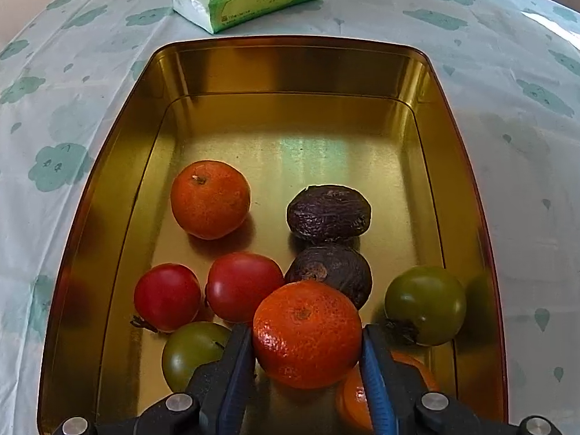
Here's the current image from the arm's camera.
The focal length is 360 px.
- Approaching the orange fruit at [305, 326] to sweep it apart from the green fruit at [424, 303]: come at it from the left or right, in camera terms?
= right
- If a curtain were drawn across the photo starting from the right edge, would the green fruit at [424, 303] be hidden before the centre is?
= yes
